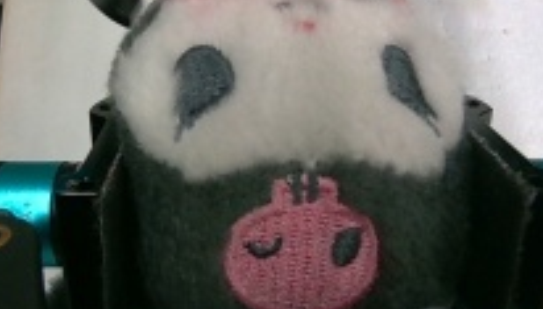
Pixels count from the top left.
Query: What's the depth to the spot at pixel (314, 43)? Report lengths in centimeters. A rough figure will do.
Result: approx. 6 cm
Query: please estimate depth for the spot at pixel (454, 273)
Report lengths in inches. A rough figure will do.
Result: approx. 3 in
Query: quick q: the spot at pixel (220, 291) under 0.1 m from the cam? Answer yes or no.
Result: yes
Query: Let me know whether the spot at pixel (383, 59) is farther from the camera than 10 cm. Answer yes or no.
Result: no
